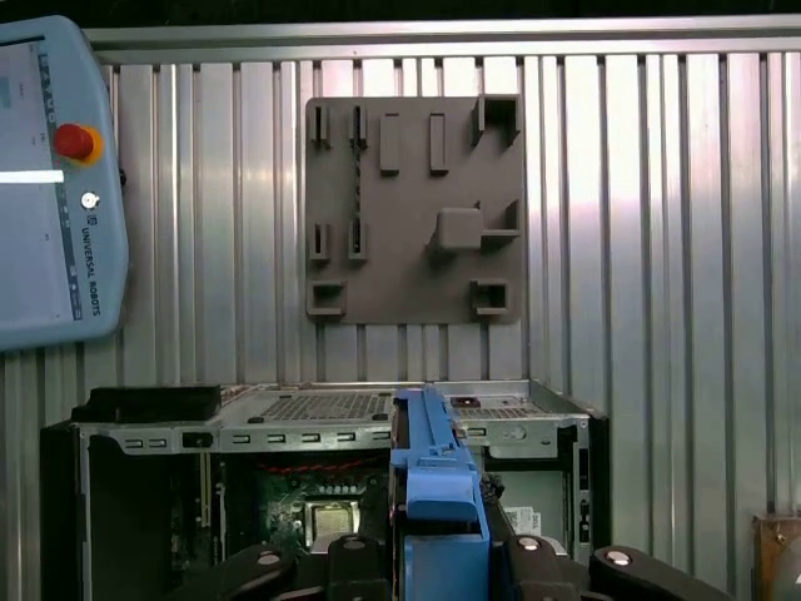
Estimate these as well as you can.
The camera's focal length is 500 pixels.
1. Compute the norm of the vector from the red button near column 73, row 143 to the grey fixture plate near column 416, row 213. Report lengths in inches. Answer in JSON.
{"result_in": 12.0}
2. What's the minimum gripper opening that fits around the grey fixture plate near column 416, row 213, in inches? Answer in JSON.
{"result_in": 7.9}
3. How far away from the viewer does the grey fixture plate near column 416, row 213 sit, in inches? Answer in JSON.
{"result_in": 18.5}
